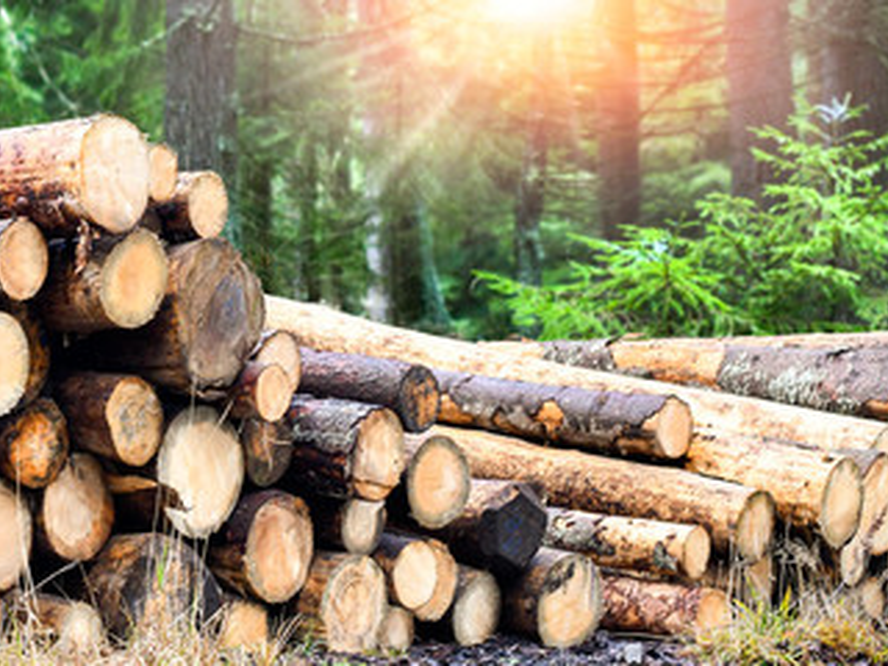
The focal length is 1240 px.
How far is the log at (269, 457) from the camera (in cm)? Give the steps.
Opposite edges: (263, 421), (263, 488)
True span ~ 25.3 cm
Span in pixels = 488 - 421 = 67 px
Depth = focal length * true span / span in pixels = 1240 * 25.3 / 67 = 468.2 cm
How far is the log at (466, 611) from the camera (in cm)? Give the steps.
Opposite edges: (486, 571), (461, 646)
True span ~ 31.9 cm
Span in pixels = sqrt((486 - 461)**2 + (646 - 571)**2) = 79 px
Depth = focal length * true span / span in pixels = 1240 * 31.9 / 79 = 500.7 cm
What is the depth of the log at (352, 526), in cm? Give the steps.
Opposite edges: (313, 525), (385, 525)
True span ~ 27.9 cm
Span in pixels = 385 - 313 = 72 px
Depth = focal length * true span / span in pixels = 1240 * 27.9 / 72 = 480.5 cm
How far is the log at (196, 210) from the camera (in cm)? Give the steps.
Opposite edges: (154, 206), (229, 206)
True span ~ 28.1 cm
Span in pixels = 229 - 154 = 75 px
Depth = focal length * true span / span in pixels = 1240 * 28.1 / 75 = 464.6 cm
